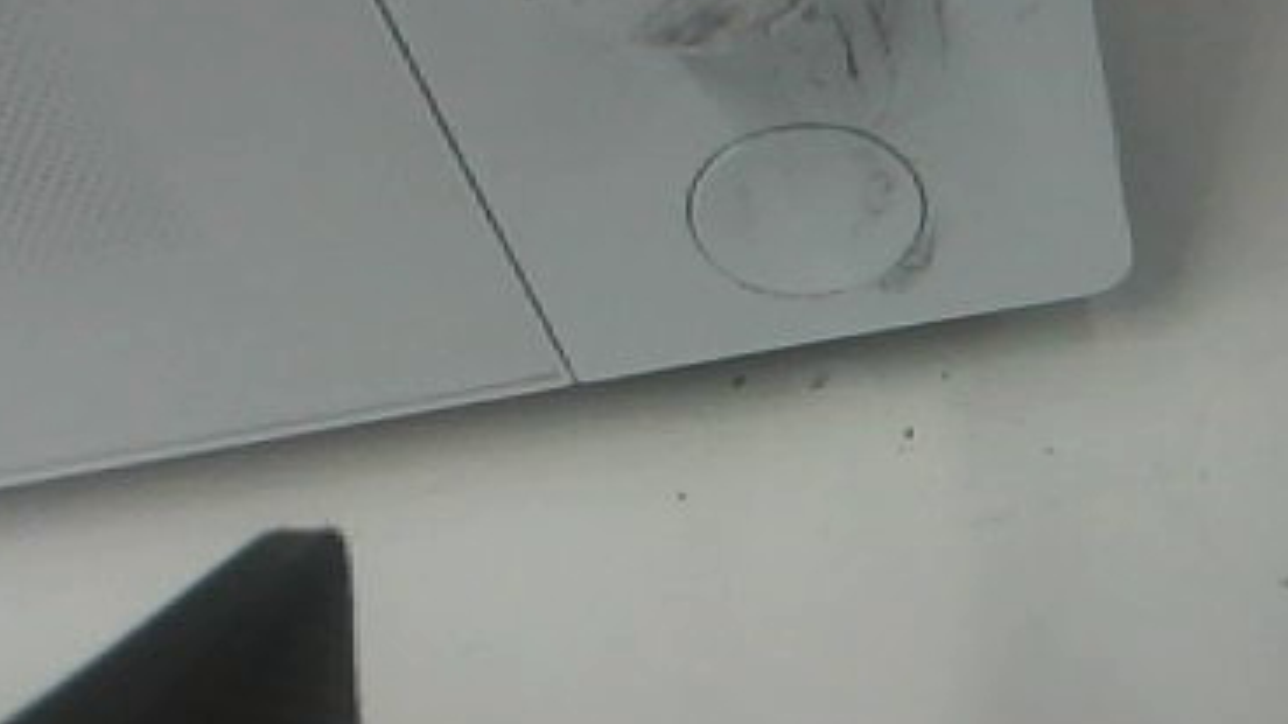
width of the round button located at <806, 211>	3.5 cm.
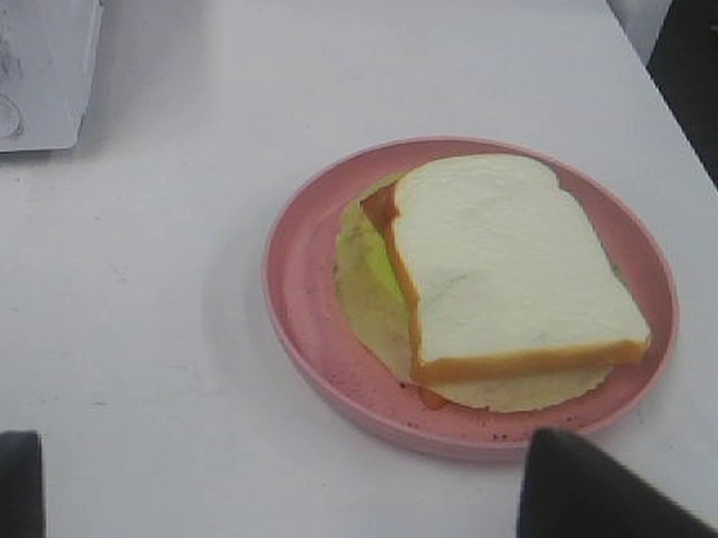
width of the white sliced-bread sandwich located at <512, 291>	10.5 cm.
